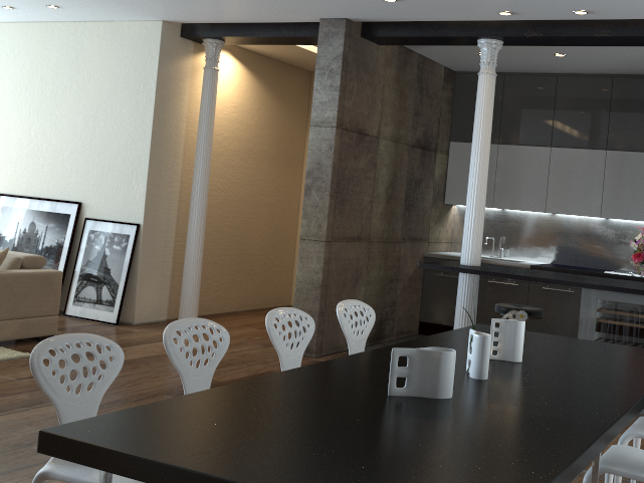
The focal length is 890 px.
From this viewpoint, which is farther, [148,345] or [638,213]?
[638,213]

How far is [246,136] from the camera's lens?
33.5 feet

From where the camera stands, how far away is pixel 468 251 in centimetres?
762

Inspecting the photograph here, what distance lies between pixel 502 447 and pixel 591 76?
24.8ft

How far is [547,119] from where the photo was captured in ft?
31.4

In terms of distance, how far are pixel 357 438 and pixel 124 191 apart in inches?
269

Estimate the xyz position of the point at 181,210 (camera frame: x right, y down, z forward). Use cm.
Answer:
(-145, -33, 932)

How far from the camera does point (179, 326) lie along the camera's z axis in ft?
12.2

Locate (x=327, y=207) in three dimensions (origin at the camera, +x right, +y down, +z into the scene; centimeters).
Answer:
(5, -30, 783)

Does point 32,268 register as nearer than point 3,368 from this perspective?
No

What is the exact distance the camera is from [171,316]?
937 centimetres

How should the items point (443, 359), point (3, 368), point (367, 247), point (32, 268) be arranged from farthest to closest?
point (367, 247), point (32, 268), point (3, 368), point (443, 359)

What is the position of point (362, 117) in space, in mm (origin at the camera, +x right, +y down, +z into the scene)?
(372, -1143, 8185)

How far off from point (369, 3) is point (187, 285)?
3.53m

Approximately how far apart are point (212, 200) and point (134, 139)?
1234mm

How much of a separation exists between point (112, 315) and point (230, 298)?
1.77 meters

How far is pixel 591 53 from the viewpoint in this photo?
8.21 metres

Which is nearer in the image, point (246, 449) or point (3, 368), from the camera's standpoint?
point (246, 449)

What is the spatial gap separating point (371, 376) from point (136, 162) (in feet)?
19.6

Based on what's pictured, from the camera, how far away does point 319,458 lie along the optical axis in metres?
2.30

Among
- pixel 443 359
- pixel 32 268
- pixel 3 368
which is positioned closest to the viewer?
pixel 443 359

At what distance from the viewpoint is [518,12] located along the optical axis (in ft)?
22.5

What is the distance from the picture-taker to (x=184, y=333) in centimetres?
372
